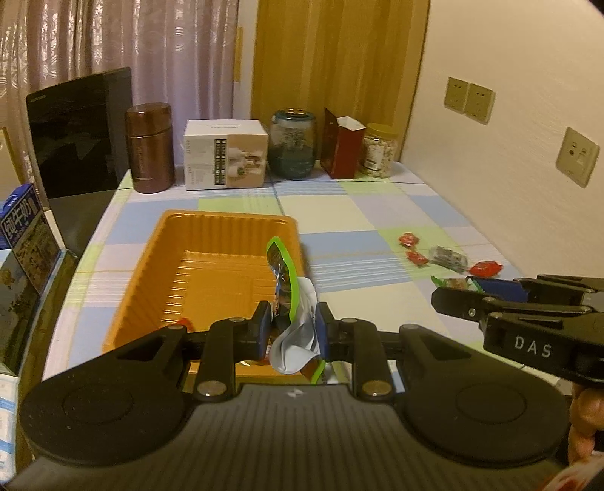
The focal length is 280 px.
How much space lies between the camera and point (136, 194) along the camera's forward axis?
58.1 cm

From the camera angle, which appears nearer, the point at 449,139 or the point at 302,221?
the point at 302,221

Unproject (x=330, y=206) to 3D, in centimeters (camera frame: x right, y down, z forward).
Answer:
(8.0, -7.1, 61.5)

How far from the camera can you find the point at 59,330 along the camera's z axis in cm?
27.9

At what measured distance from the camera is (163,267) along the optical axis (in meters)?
0.37

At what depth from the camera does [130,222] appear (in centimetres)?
49.4

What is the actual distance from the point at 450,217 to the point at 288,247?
18.55 inches

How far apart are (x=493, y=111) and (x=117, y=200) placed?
35.70 inches

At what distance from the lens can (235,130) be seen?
1.939ft

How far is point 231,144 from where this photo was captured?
573 mm

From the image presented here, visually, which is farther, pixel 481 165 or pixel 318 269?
pixel 481 165

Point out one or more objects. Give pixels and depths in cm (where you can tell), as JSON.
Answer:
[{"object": "green-edged silver snack packet", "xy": [293, 302], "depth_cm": 13.9}, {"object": "red candy", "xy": [185, 323]}, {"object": "orange tray", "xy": [211, 234], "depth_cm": 44.0}]

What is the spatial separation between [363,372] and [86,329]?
386mm

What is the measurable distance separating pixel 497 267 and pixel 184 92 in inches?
60.83

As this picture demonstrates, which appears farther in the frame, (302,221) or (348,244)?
(302,221)

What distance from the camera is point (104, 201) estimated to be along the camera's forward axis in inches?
30.48

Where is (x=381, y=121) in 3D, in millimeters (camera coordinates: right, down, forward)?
(274, -367, 794)

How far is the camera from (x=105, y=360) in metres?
0.06
